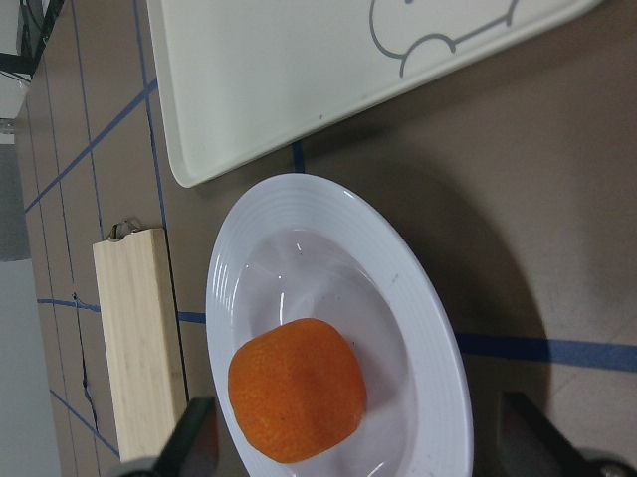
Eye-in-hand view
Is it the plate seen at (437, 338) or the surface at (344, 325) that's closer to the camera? The plate seen at (437, 338)
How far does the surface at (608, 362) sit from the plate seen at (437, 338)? 6.1cm
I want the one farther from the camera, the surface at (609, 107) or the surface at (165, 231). The surface at (165, 231)
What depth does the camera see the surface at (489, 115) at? 19.7cm
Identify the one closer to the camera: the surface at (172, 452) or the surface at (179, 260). The surface at (172, 452)
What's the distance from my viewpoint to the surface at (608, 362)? 16.9cm
